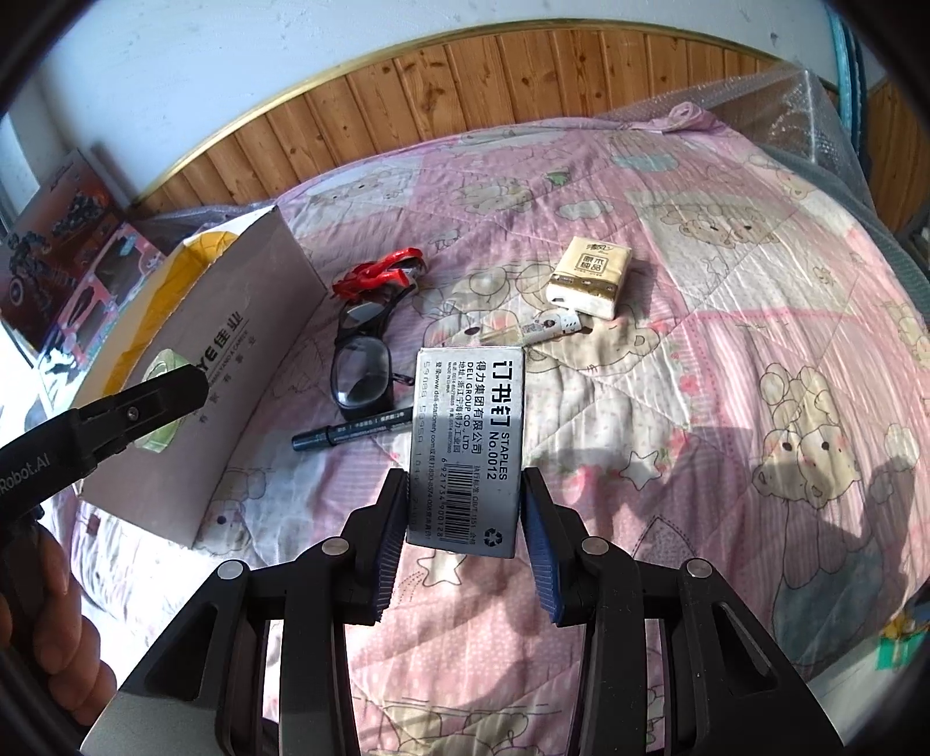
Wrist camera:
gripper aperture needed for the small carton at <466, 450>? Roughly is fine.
approximately 36 mm

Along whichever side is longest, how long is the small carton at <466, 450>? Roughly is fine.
approximately 68 mm

